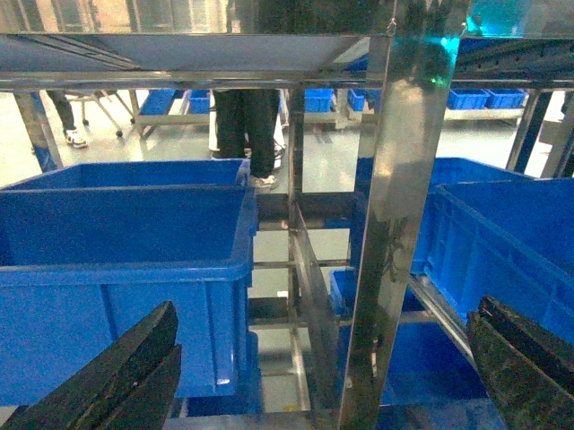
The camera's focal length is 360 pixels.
Q: Compute the distance along the gripper's forward axis from the finger tips to the blue box at (500, 245). Tell me briefly.
A: Approx. 29 cm.
Q: Side of the blue box at (500, 245) with respect to the end effector: left or right? Tell me briefly.
A: The answer is right.
